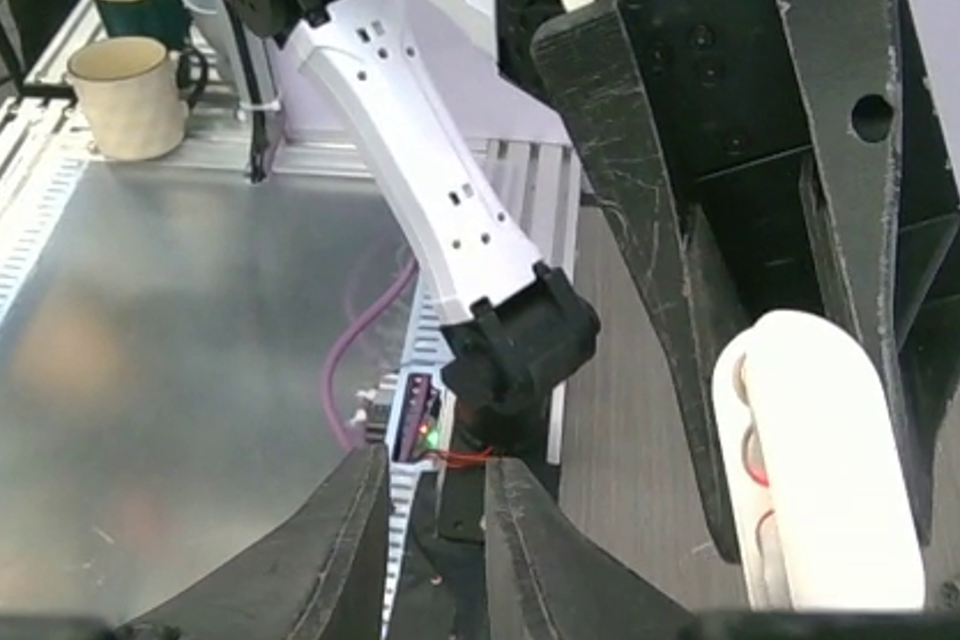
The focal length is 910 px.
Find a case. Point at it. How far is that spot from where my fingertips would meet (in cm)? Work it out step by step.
Where the fingertips would meet: at (432, 476), depth ~ 14.9 cm
Case: at (816, 470), depth ~ 15.1 cm
Forward = object depth - fingertip depth = 15.1 - 14.9 = 0.2 cm
Right of the fingertips ~ 6.4 cm
Down from the fingertips ~ -0.1 cm
Distance = sqrt(forward**2 + right**2 + down**2) = sqrt(0.2**2 + 6.4**2 + (-0.1)**2) = 6.4 cm
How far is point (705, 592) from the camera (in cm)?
57.8
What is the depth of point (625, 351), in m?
0.70
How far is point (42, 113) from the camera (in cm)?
90.0
